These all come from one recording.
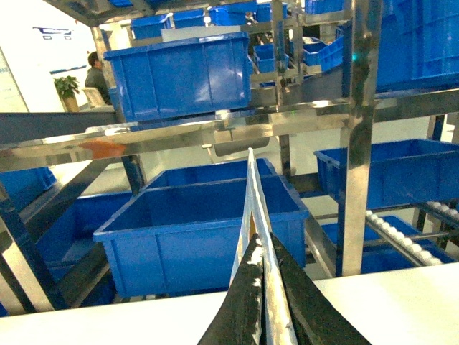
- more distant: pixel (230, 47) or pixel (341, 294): Pixel (230, 47)
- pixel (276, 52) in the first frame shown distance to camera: 105 centimetres
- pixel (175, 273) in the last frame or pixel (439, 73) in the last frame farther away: Pixel (175, 273) in the last frame
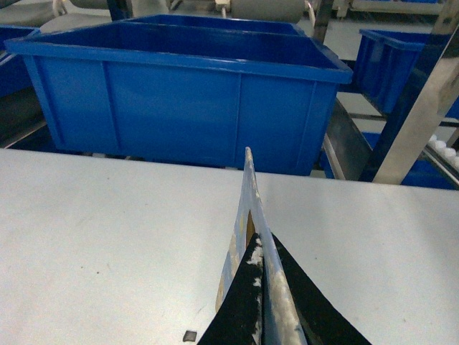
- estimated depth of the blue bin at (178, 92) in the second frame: 40 centimetres
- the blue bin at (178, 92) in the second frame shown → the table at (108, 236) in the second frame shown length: 21 centimetres
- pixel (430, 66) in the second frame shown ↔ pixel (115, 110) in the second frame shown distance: 40 centimetres
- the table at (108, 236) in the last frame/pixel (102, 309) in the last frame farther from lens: The table at (108, 236) in the last frame
